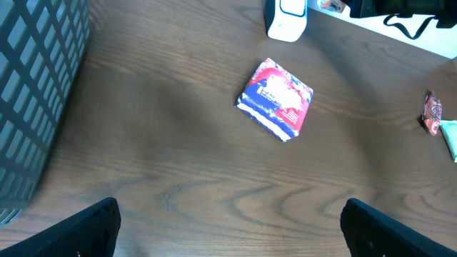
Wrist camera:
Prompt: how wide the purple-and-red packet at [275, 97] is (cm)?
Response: 13.7 centimetres

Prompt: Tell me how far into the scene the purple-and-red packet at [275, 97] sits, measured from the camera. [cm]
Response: 46.4 centimetres

